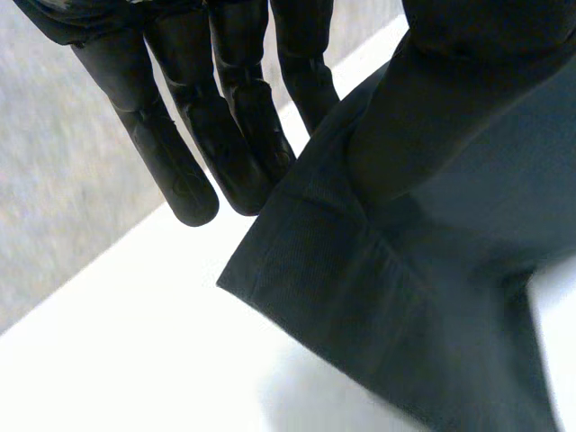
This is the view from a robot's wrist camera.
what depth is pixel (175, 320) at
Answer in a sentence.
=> From where the picture was taken, pixel (175, 320) is about 38.0 centimetres away.
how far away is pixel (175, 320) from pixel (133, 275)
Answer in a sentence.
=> The distance of pixel (133, 275) from pixel (175, 320) is about 16.1 centimetres.
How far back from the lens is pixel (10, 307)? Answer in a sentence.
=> The distance between the camera and pixel (10, 307) comes out to 56.4 centimetres.
